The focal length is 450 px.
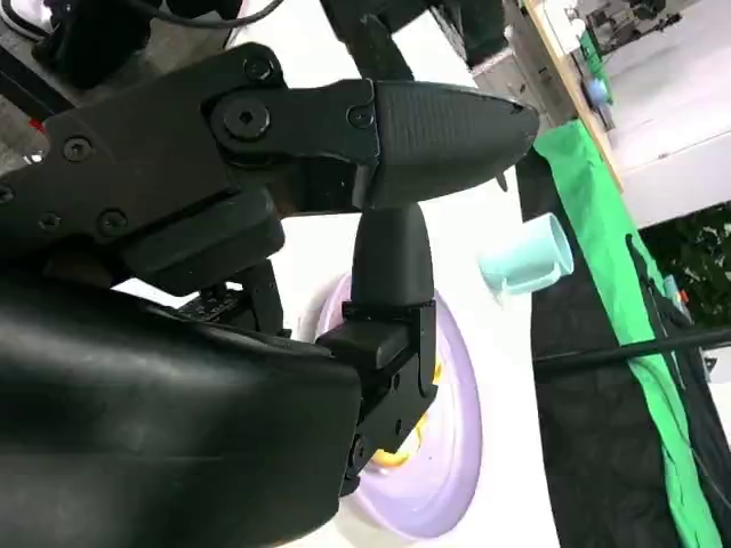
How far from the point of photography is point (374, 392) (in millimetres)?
85

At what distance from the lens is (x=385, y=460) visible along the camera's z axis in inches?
10.78

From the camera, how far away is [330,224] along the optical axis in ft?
1.136

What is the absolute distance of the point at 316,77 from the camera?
0.425 meters

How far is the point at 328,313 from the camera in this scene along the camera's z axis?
0.903ft

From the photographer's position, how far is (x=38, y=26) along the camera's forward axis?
0.903 meters

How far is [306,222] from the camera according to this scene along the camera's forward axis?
1.067 feet

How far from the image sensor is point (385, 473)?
272 millimetres

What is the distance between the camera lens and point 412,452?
0.984ft
